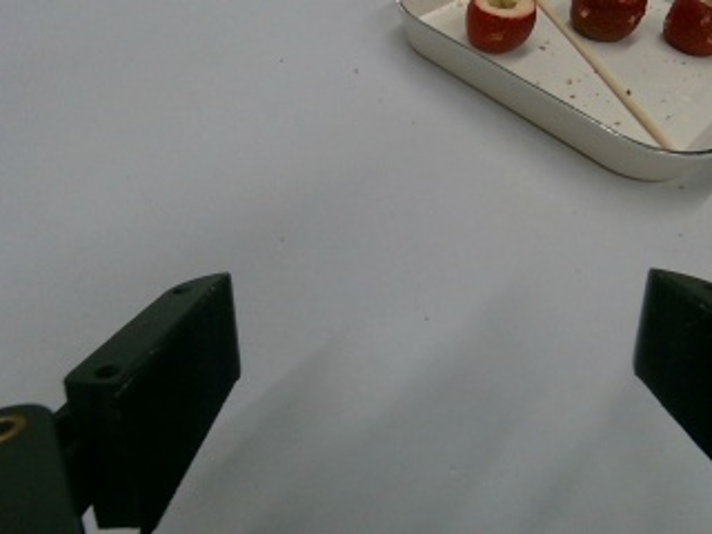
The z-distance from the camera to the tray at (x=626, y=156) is 15.9 cm.
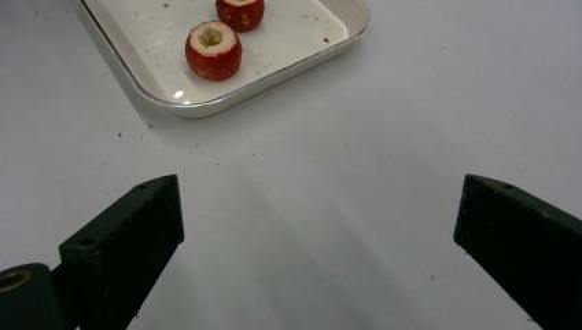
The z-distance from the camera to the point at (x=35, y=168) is 13.7 cm.
